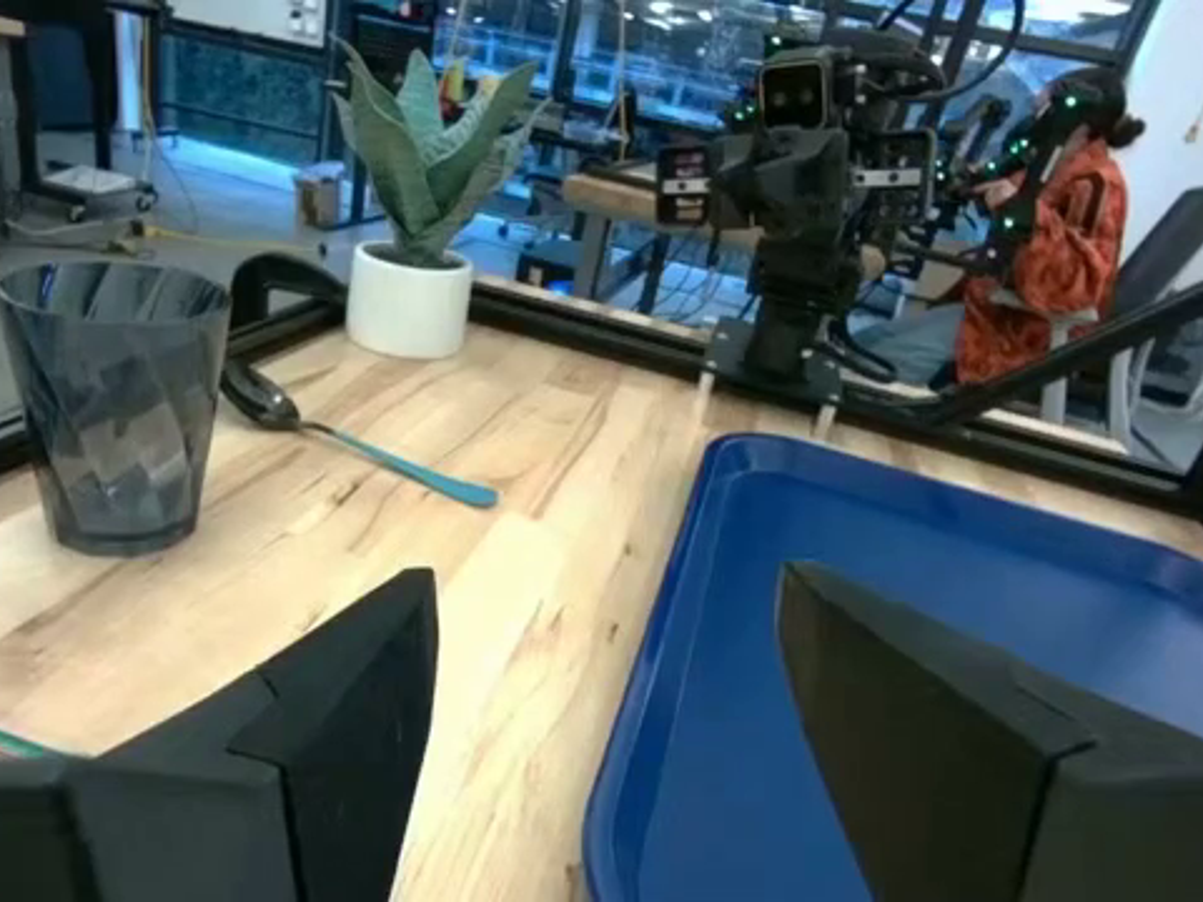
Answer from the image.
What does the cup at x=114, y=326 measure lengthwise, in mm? 133
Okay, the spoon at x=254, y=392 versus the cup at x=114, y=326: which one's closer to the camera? cup
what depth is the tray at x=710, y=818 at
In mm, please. 290
